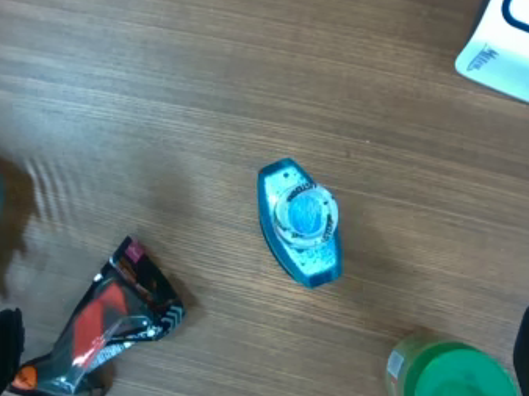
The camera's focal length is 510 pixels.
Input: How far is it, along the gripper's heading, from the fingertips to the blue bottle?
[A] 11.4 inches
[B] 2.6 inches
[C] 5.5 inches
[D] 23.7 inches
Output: [C] 5.5 inches
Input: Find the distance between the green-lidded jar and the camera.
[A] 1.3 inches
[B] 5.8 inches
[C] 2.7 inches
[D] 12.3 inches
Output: [D] 12.3 inches
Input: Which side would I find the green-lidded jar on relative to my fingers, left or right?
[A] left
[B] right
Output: [B] right
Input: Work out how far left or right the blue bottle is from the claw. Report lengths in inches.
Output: 0.7 inches to the right
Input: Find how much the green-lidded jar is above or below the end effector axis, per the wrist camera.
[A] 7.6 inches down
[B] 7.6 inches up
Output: [A] 7.6 inches down
